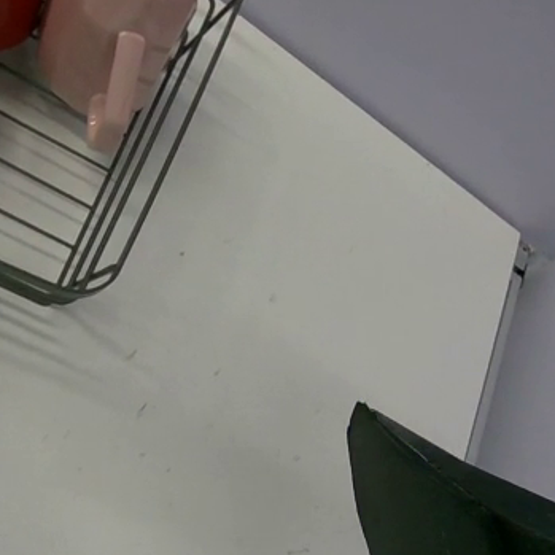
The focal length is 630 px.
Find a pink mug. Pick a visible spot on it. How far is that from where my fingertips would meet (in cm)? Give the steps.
Where the fingertips would meet: pixel (168, 421), depth ≈ 14.9 cm
Pink mug: pixel (116, 19), depth ≈ 32.6 cm
Forward = object depth - fingertip depth = 32.6 - 14.9 = 17.7 cm
Right of the fingertips ≈ -3.4 cm
Down from the fingertips ≈ -18.8 cm
Straight-line distance = √(forward² + right² + down²) = √(17.7² + (-3.4)² + (-18.8)²) = 26.0 cm
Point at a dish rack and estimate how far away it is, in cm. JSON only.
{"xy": [10, 202], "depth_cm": 40.0}
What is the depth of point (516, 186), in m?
0.553
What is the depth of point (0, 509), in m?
0.364
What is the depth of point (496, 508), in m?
0.085
